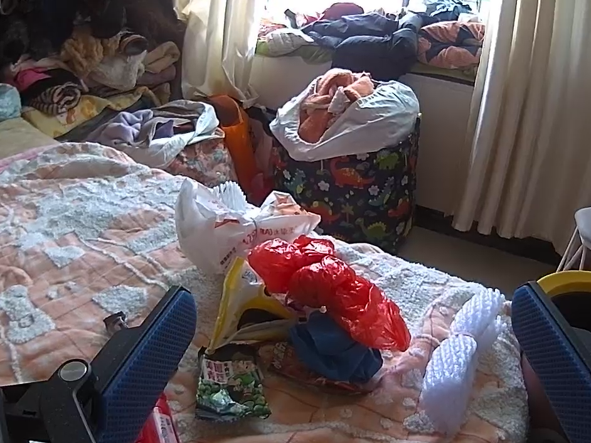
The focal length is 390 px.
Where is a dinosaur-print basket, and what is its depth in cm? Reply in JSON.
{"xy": [361, 196], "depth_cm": 124.2}
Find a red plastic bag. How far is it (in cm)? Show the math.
Location: (302, 270)
Endpoints: (261, 244), (407, 328)
Span in pixels = sqrt((407 - 261)**2 + (328 - 244)**2) = 168 px
True span ~ 13.7 cm
Distance from the camera = focal length * true span / span in pixels = 390 * 13.7 / 168 = 31.8 cm
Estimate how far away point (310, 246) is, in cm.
32.3
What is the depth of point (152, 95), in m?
1.611
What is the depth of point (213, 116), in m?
1.495
